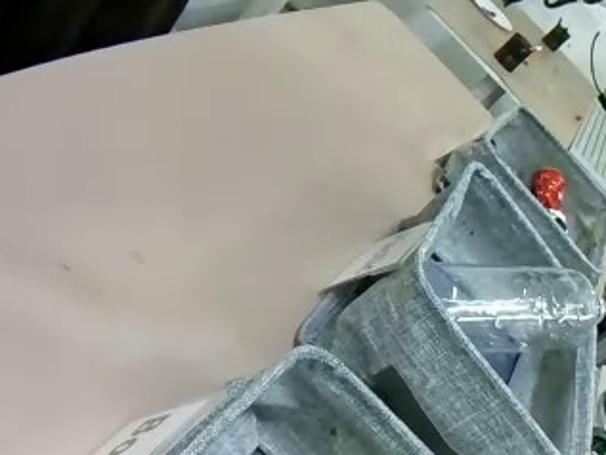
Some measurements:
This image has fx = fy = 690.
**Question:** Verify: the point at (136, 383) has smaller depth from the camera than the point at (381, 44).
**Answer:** yes

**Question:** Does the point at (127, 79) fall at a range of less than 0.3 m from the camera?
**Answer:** no

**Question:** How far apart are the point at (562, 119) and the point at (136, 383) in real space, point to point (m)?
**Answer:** 1.987

